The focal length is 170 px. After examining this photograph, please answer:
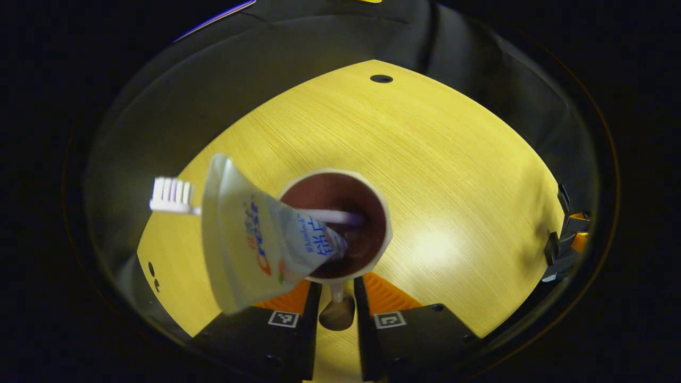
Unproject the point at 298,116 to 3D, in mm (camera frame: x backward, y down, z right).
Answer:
(-280, -171, -78)

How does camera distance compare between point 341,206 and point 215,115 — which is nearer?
point 341,206

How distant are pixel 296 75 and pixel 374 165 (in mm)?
293

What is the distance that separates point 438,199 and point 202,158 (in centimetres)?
45.1

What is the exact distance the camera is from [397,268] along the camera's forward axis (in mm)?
180

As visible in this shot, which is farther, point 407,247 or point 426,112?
point 426,112

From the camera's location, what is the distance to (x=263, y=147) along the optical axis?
0.862 feet

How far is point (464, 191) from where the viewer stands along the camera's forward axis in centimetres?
20.3

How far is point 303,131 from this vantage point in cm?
26.5

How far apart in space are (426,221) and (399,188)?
61mm

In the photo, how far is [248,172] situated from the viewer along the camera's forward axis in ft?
0.814

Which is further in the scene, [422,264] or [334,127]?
[334,127]

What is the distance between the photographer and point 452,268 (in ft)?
0.556

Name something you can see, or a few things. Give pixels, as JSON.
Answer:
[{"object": "cup", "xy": [333, 225]}]

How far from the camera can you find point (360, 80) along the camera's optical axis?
12.15 inches

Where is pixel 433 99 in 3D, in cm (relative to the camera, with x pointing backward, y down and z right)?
(-27.4, -24.2, 20.4)

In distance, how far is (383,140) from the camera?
24.4cm

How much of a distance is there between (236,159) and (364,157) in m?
0.225
